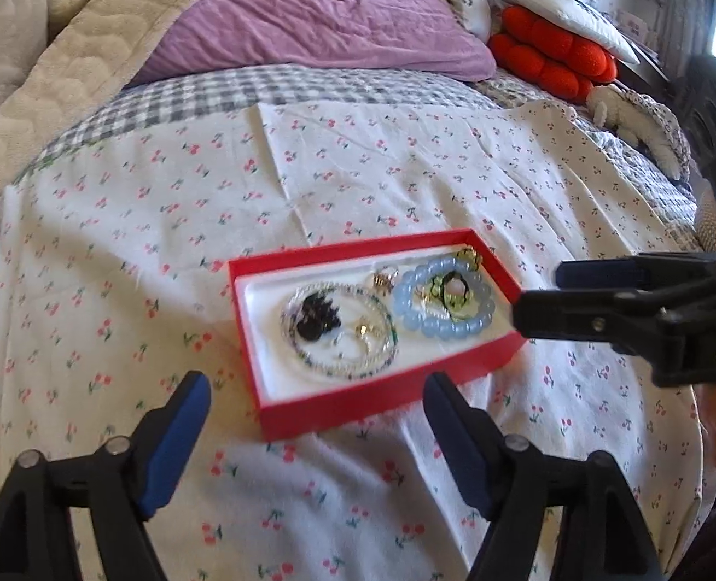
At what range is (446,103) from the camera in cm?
45.0

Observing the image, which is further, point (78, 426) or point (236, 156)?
point (236, 156)

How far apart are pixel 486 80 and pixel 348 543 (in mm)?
863

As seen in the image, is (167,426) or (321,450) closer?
(167,426)

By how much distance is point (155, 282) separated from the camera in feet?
0.66

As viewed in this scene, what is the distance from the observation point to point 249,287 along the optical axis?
0.19 metres

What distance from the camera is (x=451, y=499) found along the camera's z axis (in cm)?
17.1

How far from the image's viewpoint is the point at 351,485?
0.17 m

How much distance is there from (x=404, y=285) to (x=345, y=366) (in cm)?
6.8

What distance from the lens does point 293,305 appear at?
0.19 meters

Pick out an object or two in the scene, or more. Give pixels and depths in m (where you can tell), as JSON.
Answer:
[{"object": "red cushion", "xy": [551, 51], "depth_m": 0.621}, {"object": "clear bead bracelet", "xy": [384, 353]}, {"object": "beige blanket", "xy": [1, 82]}, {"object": "black hair clip", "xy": [318, 317], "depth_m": 0.178}, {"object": "cherry-print cloth", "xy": [384, 175], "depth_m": 0.343}, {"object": "red box", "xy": [274, 399]}]

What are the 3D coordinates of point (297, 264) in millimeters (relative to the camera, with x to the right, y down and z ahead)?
(-37, -16, 202)

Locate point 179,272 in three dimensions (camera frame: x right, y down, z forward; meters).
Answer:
(-0.133, -0.014, 0.227)

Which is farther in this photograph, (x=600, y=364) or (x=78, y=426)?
(x=600, y=364)

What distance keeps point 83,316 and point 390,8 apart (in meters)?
0.74

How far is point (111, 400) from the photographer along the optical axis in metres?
0.16

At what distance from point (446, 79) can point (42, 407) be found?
771 mm

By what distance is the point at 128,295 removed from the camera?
0.20 m
